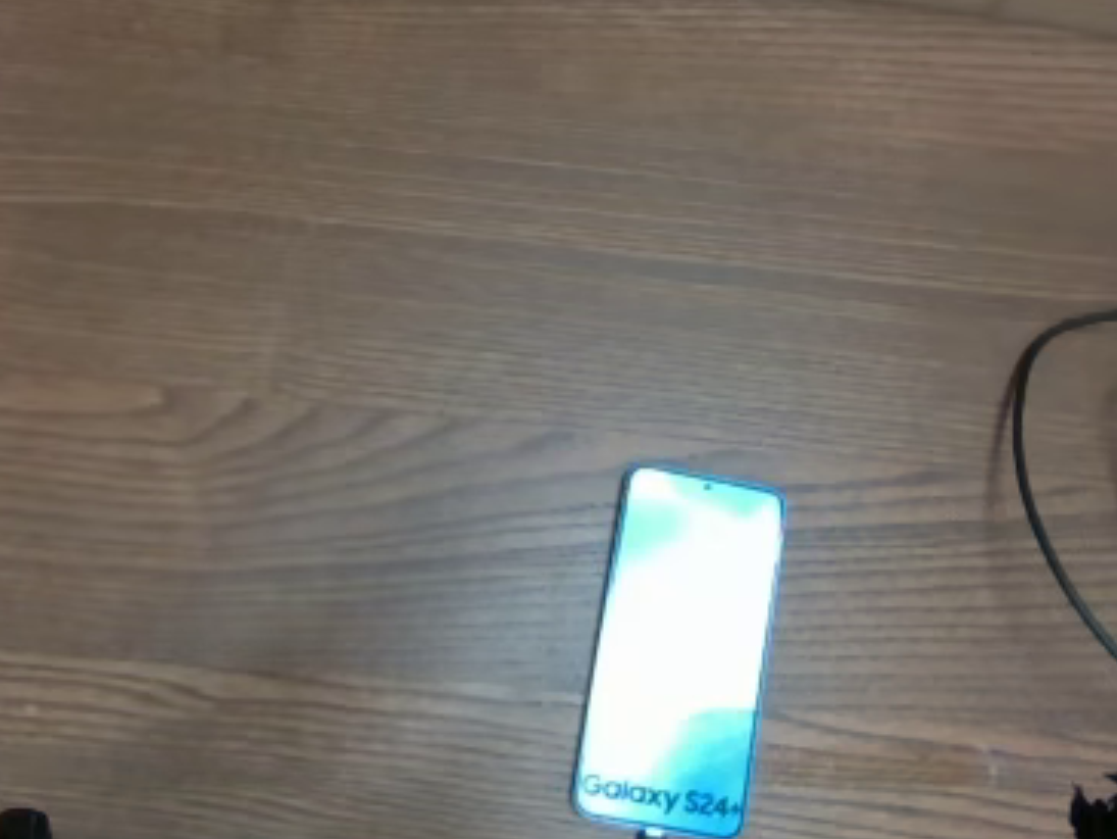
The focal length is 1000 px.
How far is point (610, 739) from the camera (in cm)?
43.2
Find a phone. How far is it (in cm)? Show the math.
Pixel: (668, 751)
Opposite edges: (655, 827), (709, 479)
Span in pixels = √((709 - 655)² + (827 - 479)²) = 352 px
True span ≈ 15.6 cm
Distance from the camera = focal length × true span / span in pixels = 1000 × 15.6 / 352 = 44.3 cm
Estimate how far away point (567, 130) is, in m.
0.494
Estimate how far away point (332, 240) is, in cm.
47.0
